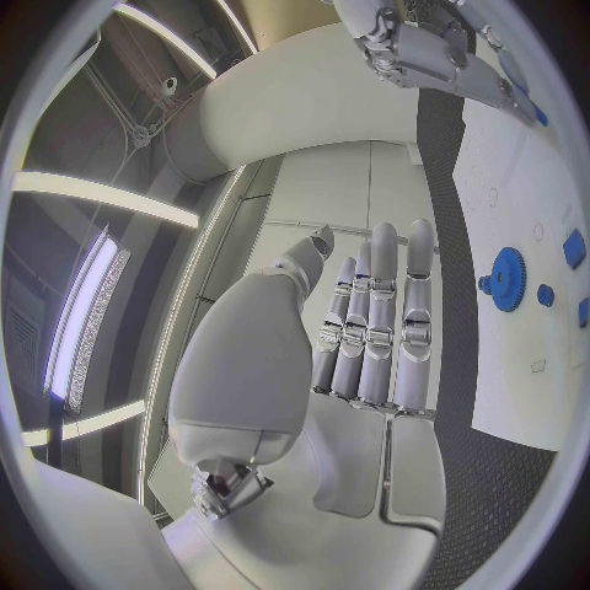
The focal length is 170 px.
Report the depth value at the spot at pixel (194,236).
It's about 130.7 centimeters away.
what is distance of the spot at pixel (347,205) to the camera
It's about 116.1 centimeters away.
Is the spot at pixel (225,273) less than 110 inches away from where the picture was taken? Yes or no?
yes
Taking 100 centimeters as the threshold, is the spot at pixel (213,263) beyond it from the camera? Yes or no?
yes
